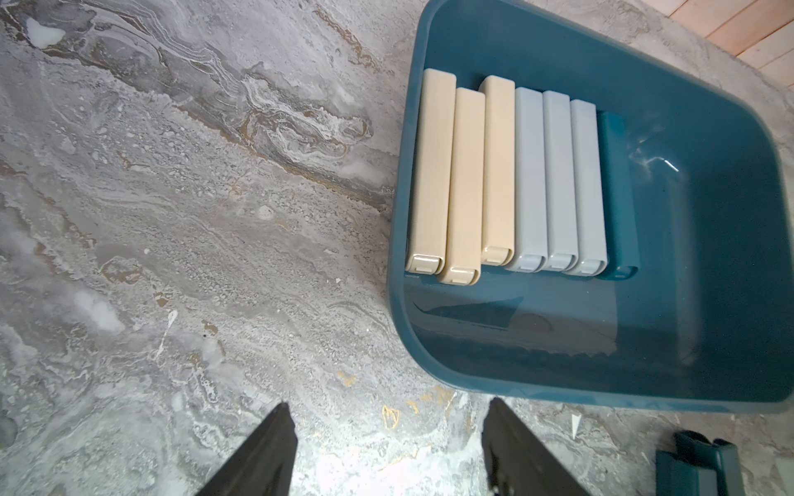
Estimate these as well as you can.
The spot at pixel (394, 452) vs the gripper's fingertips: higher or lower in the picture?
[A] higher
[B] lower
B
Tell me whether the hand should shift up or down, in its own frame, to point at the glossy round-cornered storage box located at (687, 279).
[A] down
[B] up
A
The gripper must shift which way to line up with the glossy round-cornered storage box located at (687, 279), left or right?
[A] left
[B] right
B
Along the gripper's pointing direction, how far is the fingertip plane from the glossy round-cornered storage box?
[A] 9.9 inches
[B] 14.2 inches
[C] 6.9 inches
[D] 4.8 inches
C
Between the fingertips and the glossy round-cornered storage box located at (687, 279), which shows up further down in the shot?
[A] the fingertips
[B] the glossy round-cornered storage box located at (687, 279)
A
